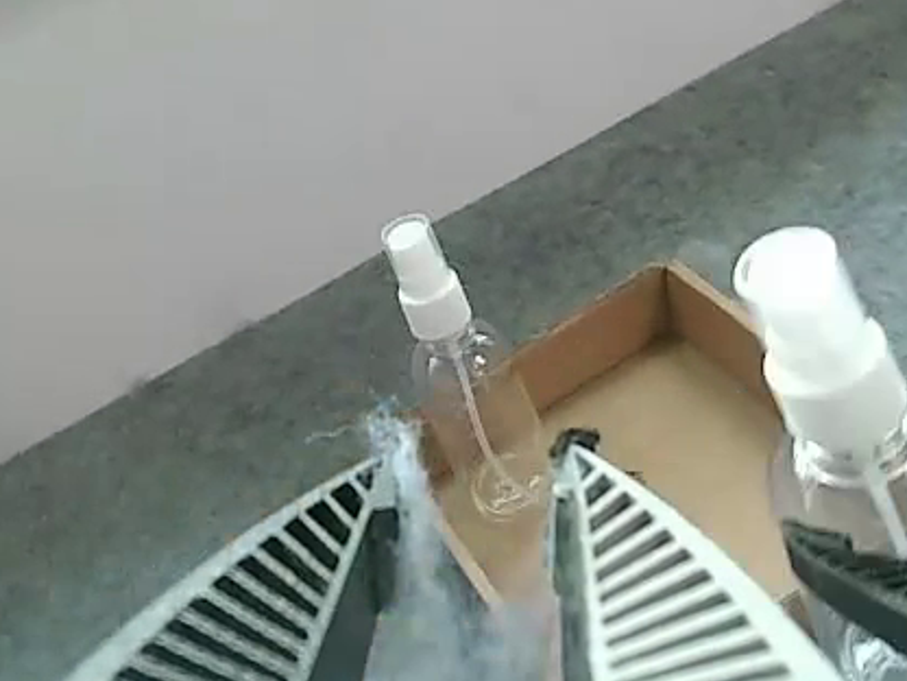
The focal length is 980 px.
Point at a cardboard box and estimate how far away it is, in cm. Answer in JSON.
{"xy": [655, 367], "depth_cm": 45.0}
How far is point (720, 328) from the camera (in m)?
0.419
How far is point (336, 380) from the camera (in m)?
0.510
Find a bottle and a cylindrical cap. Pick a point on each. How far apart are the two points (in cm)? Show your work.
Bottle: at (474, 400), depth ≈ 37.4 cm
Cylindrical cap: at (430, 289), depth ≈ 33.8 cm
Gap in the image plane ≈ 4.4 cm
Depth gap = 37.4 − 33.8 = 3.6 cm
Straight-line distance = √(gap in the image plane² + depth gap²) = √(4.4² + 3.6²) = 5.7 cm
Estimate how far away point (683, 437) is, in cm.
42.1
